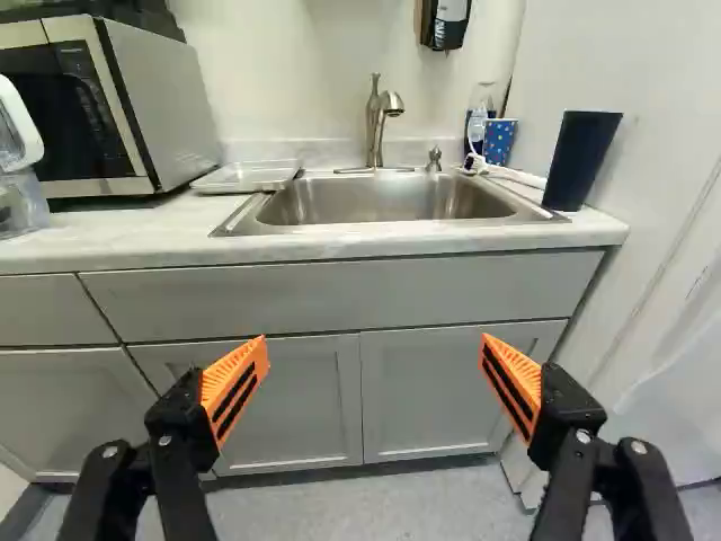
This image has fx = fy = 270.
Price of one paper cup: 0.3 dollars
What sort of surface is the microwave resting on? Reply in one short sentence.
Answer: It is resting on a light-coloured countertop.
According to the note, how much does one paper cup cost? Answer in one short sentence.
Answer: One paper cup costs 0.3 dollars.
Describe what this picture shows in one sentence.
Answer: Two orange-tipped gripper fingers point toward a kitchenette with grey cabinets, a metal sink and faucet, a microwave and a few cups.
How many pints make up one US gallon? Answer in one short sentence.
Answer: One US gallon is made up of 8 US pints.
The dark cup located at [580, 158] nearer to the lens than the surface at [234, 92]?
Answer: Yes
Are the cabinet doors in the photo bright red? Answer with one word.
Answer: No
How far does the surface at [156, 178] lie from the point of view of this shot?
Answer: From the viewpoint of this photo, the surface at [156, 178] is 54.7 centimetres away.
